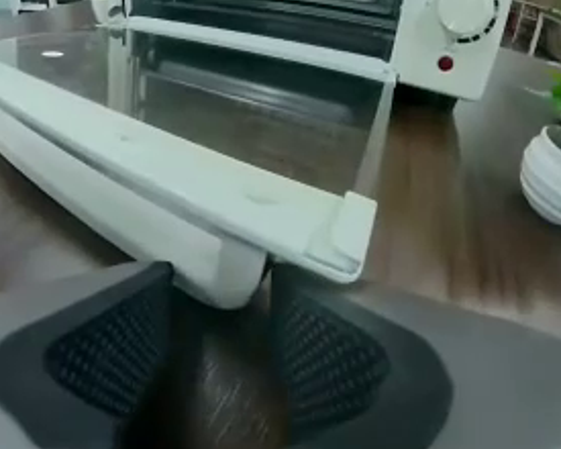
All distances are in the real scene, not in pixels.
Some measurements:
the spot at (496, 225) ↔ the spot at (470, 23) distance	139 millimeters
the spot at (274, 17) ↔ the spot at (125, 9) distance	190 millimeters
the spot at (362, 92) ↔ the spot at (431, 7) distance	89 millimeters
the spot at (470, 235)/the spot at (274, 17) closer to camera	the spot at (470, 235)
